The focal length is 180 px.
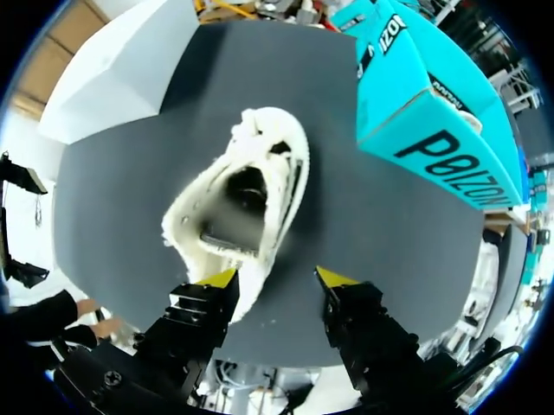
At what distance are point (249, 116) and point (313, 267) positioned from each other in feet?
0.64

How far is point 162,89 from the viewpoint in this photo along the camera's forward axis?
0.707 feet

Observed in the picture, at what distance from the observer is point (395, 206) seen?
9.09 inches

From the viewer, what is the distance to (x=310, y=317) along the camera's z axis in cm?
21.7

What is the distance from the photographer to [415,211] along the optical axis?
231mm

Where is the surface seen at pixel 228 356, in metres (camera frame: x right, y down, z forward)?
(-0.079, 0.241, 0.209)

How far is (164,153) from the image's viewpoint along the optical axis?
0.23 m

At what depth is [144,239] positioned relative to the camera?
217mm

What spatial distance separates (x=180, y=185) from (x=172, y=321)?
0.661 feet

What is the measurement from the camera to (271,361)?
0.21 m

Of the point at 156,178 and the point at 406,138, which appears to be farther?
the point at 156,178

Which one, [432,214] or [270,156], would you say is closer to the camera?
[270,156]

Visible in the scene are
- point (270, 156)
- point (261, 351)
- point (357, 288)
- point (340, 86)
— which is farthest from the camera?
point (340, 86)

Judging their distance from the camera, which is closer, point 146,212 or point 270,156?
point 270,156

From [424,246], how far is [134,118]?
0.54m

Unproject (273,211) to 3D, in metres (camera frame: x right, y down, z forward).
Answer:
(-0.004, 0.005, 0.141)

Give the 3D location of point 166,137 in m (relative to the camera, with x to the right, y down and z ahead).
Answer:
(-0.167, -0.101, 0.227)

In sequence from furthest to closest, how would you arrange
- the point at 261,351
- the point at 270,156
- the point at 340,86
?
the point at 340,86, the point at 261,351, the point at 270,156

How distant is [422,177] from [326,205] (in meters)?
0.19

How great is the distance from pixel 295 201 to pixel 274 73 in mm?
207

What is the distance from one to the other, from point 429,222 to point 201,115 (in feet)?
1.32

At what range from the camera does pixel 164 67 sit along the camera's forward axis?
0.654ft

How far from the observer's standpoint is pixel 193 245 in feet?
0.47
